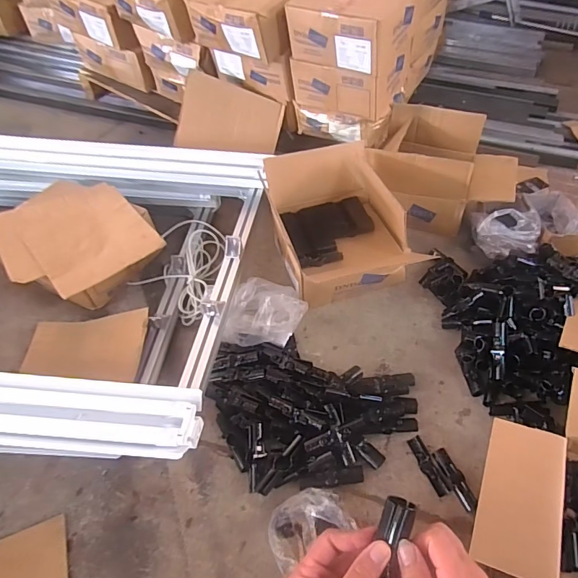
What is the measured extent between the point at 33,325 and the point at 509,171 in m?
1.43

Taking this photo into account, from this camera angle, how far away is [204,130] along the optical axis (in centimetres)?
141.8

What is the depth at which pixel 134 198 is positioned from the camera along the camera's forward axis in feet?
4.47

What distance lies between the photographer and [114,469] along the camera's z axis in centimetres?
91.8

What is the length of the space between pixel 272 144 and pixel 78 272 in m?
0.68

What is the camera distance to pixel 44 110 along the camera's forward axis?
1.94m

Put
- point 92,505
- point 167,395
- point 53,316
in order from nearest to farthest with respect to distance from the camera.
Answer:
1. point 167,395
2. point 92,505
3. point 53,316

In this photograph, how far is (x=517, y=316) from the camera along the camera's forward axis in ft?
3.10

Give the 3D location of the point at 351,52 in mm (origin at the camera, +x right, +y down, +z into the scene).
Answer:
(180, -633, 1147)

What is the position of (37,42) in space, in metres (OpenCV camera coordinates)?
(-1.114, -1.119, 2.200)

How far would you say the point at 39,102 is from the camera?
77.51 inches

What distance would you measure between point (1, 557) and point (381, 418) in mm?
758

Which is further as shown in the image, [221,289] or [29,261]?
[29,261]

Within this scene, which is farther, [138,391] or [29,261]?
[29,261]

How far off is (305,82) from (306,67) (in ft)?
0.15

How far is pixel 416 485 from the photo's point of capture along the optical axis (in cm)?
80.7

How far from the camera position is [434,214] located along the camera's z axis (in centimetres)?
123.6

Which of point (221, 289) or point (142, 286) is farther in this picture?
point (142, 286)

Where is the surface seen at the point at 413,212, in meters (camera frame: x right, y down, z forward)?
(0.390, -0.231, 1.252)

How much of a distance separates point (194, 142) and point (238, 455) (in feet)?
3.25

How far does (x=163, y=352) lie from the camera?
107.8cm

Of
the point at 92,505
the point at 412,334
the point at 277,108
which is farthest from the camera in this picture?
the point at 277,108

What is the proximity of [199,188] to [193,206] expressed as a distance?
0.211 ft
